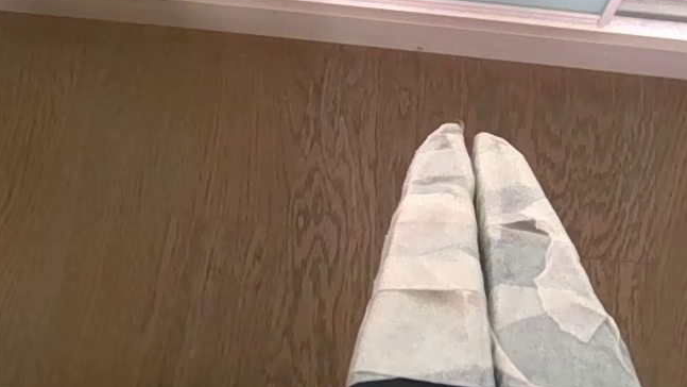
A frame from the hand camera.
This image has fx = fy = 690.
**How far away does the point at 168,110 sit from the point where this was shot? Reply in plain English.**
Roughly 82.9 centimetres.

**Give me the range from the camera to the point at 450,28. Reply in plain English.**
About 78.1 centimetres.

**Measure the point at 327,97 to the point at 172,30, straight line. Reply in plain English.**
Approximately 21.3 centimetres.

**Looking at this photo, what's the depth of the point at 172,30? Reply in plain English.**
Estimated at 86.0 centimetres.

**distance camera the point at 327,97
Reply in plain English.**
The depth is 82.2 centimetres.

